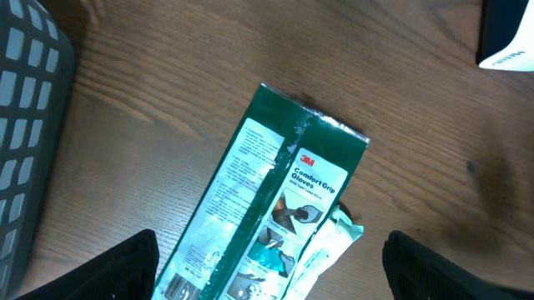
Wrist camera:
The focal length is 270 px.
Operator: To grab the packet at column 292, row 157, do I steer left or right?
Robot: Right
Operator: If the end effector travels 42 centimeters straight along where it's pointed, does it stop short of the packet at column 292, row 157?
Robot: Nope
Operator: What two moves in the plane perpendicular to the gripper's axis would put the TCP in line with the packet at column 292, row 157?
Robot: Right by 2.6 centimeters, down by 6.6 centimeters
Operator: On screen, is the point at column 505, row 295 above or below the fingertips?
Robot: Below
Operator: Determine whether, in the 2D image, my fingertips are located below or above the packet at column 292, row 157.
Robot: Below
